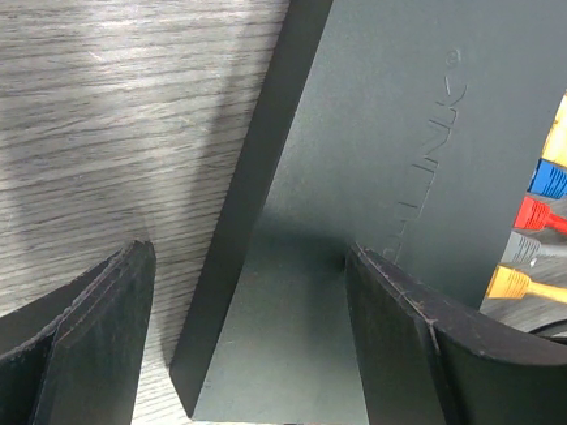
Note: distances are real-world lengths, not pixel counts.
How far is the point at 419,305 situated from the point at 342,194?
54 millimetres

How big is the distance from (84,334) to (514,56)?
0.148 meters

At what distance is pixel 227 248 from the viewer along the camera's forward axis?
149 mm

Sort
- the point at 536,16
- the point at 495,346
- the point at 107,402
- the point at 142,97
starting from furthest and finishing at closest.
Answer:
the point at 536,16 → the point at 142,97 → the point at 107,402 → the point at 495,346

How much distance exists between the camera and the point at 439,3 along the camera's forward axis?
0.470 feet

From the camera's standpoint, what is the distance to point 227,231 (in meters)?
0.152

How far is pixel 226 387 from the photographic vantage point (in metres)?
0.147

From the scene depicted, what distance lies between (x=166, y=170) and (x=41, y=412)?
0.085 m

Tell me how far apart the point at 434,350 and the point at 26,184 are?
0.108 m

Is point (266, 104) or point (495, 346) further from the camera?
point (266, 104)

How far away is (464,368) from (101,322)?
67 mm

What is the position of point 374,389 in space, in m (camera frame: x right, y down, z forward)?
(0.020, 0.040, 0.118)

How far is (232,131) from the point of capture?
0.502 feet

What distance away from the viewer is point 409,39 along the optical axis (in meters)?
0.142

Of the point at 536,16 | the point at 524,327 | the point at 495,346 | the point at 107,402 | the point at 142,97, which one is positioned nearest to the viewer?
the point at 495,346

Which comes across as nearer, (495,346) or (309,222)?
(495,346)

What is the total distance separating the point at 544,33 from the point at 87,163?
14.7 cm

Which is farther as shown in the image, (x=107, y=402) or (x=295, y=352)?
(x=295, y=352)

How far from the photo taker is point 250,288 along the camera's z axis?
14.1 centimetres

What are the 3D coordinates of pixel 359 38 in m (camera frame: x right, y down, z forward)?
(0.020, -0.046, 0.135)

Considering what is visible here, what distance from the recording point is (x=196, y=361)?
0.492ft

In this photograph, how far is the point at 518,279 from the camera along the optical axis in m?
0.206

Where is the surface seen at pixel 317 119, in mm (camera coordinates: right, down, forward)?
(9, -25, 135)
